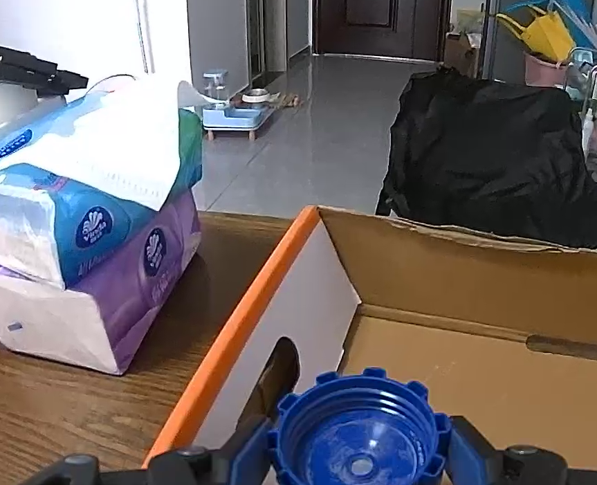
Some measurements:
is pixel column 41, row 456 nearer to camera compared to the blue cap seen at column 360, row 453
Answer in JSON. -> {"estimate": false}
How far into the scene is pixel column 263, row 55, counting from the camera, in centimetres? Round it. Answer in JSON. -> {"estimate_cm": 354}
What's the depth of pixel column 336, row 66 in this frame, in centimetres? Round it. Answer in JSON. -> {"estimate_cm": 400}
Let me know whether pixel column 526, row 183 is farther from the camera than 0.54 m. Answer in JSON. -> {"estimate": true}
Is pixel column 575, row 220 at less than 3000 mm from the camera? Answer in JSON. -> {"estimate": true}
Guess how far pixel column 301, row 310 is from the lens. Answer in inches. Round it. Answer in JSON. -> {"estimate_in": 10}
